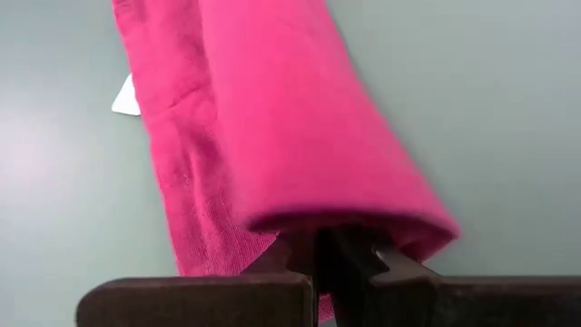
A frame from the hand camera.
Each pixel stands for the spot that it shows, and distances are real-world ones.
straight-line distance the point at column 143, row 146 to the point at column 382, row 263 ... 13.7 centimeters
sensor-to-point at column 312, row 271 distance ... 6.2 centimeters
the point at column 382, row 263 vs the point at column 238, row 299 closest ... the point at column 238, row 299
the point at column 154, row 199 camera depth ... 14.5 centimeters
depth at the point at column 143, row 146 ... 15.4 centimeters
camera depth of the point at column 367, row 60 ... 12.8 centimeters
